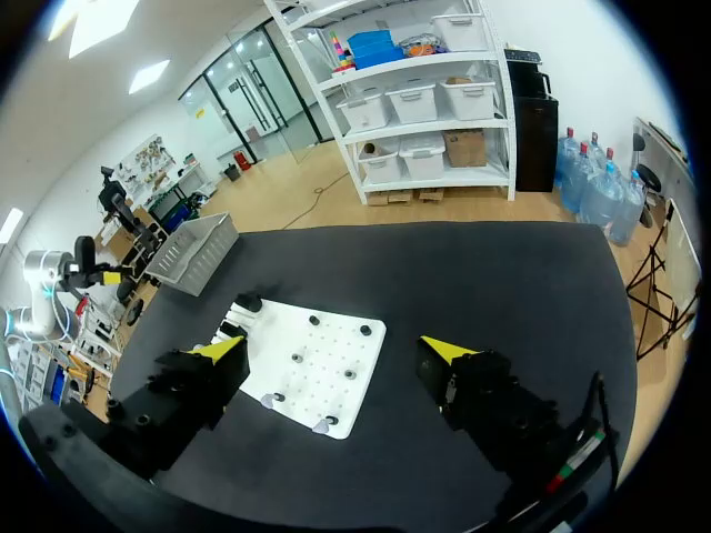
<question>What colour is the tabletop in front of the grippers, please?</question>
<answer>Dark grey</answer>
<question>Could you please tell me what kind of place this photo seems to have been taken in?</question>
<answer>It looks like an indoor workshop or robotics lab with storage shelves and a glass partition.</answer>
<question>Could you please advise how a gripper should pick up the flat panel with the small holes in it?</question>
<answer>Grip it firmly by an edge that is clear of the pegs, and keep it level while lifting.</answer>
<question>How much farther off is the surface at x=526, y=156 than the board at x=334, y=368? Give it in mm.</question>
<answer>Just about 811 mm.</answer>
